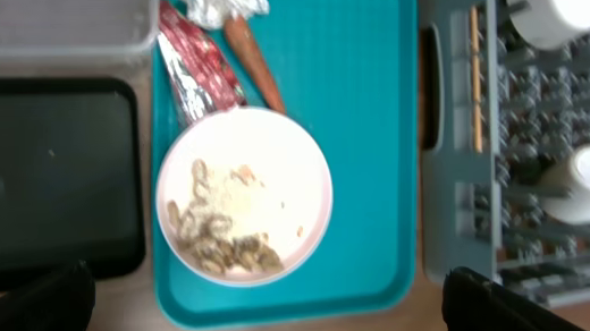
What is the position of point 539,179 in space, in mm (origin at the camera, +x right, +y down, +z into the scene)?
(300, 17, 473)

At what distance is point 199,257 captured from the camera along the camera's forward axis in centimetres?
38.1

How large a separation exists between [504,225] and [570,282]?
89 millimetres

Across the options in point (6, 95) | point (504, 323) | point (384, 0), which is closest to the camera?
point (504, 323)

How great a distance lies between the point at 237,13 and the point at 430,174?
0.969 ft

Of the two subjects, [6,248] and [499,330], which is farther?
[6,248]

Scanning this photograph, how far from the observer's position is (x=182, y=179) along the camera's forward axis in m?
0.377

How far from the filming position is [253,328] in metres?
0.416

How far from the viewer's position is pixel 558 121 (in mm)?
508

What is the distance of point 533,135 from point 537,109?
1.38 inches

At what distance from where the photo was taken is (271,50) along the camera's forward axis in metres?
0.406

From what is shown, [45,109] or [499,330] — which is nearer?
[499,330]

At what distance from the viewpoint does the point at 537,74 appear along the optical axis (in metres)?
0.506

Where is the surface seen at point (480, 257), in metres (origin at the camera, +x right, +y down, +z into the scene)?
(0.194, 0.097, 0.403)

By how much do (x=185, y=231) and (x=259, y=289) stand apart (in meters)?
0.108

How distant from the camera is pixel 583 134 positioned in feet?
1.744

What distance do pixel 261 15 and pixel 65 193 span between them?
276 mm

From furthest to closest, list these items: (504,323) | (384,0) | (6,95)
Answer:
(384,0) → (6,95) → (504,323)

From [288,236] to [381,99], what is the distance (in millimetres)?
198

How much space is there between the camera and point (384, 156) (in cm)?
45.6

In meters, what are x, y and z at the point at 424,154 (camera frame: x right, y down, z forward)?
(0.161, -0.014, 0.472)

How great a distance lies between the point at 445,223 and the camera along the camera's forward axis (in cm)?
44.8

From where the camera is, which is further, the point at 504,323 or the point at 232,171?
the point at 232,171
